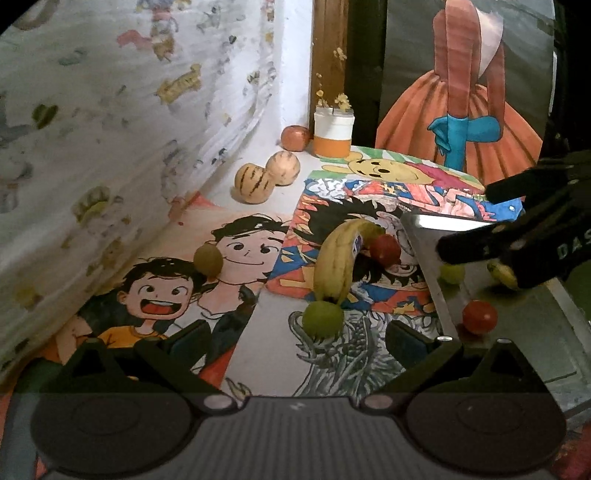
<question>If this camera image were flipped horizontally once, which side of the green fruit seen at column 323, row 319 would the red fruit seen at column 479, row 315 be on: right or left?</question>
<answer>Left</answer>
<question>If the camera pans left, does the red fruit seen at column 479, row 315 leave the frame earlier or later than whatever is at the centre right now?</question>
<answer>Earlier</answer>
